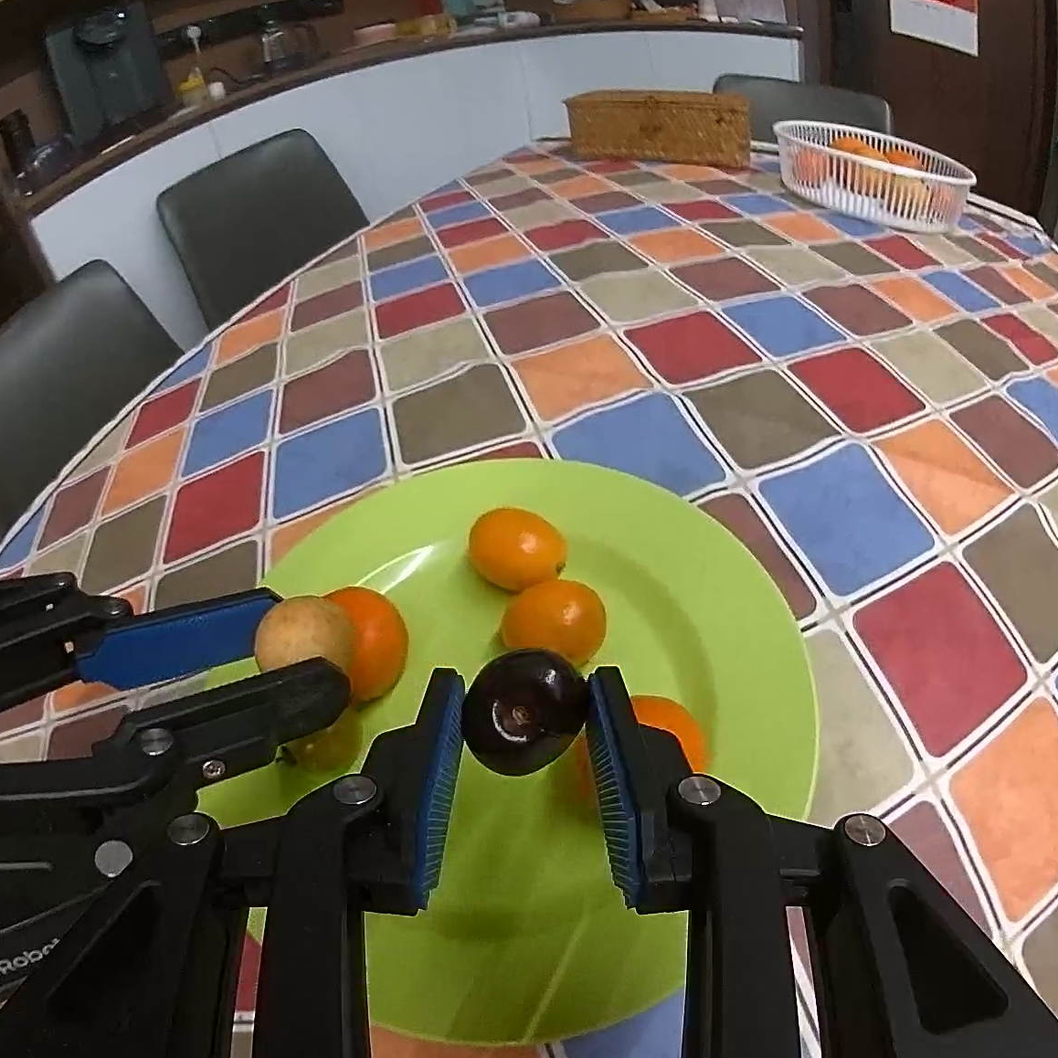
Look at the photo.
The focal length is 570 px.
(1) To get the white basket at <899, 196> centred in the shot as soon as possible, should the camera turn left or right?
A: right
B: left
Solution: A
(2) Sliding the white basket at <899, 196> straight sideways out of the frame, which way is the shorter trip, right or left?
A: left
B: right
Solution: B
